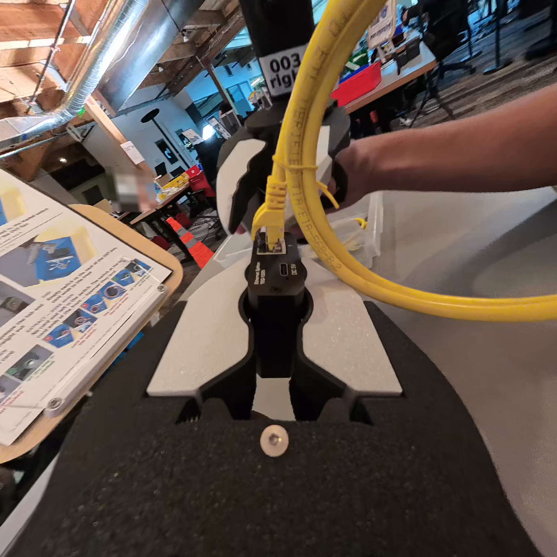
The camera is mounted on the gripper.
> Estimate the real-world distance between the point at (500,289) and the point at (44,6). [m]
5.902 m
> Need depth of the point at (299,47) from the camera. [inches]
6.6 in
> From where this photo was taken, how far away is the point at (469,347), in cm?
22.6 cm
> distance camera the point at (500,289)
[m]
0.251 m
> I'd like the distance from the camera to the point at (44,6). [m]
3.218 m
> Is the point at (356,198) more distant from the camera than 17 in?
no
